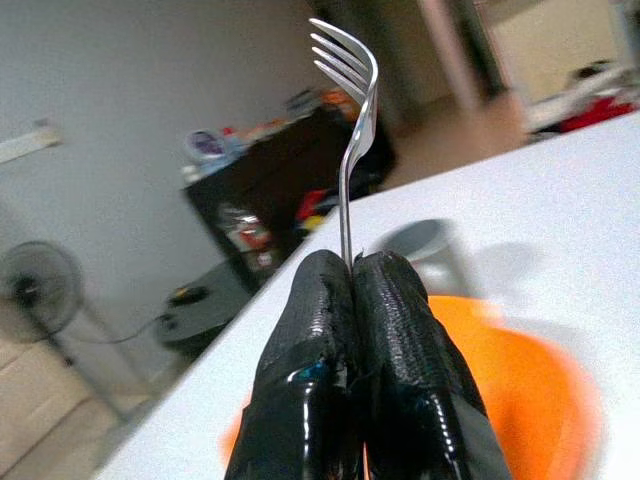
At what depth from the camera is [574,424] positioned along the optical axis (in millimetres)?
219

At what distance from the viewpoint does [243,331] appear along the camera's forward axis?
23.62 inches

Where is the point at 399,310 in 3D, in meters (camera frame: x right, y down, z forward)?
(0.014, 0.013, 0.071)

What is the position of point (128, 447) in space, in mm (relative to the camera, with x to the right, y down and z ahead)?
(-234, 253, 489)

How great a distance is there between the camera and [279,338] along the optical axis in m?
0.07

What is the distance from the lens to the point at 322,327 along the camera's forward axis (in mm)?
67

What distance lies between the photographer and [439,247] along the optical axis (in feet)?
1.24

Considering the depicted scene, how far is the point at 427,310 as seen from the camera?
0.07 m

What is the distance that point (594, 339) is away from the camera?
294 millimetres

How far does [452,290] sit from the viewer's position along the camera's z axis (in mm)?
387

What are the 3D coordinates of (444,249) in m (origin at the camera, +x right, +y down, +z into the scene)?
(0.115, 0.010, 0.379)

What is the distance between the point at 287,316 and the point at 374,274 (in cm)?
2.1

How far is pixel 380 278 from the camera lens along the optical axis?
8.1cm
